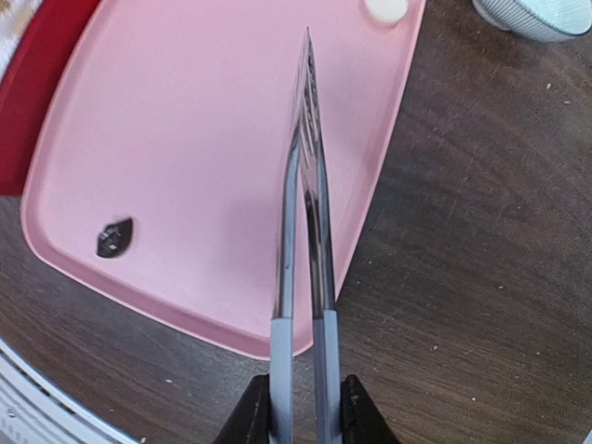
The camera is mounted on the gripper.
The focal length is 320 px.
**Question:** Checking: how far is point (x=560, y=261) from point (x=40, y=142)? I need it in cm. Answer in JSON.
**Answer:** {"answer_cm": 38.4}

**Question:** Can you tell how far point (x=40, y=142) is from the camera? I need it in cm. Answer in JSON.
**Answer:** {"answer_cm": 16.3}

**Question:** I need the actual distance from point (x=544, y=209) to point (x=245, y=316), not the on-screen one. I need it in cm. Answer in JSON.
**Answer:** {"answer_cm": 21.5}

